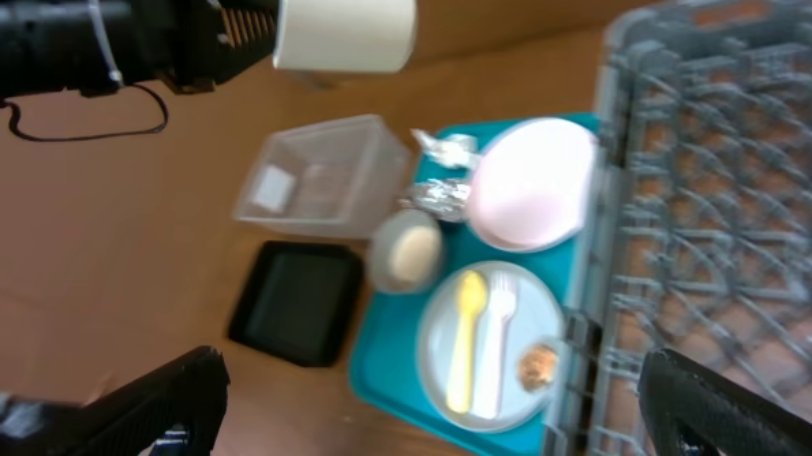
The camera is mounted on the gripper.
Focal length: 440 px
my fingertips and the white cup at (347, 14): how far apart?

23.9 centimeters

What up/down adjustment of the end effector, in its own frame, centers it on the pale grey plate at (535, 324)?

24.7 centimeters down

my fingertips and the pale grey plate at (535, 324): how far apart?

41.9 centimeters

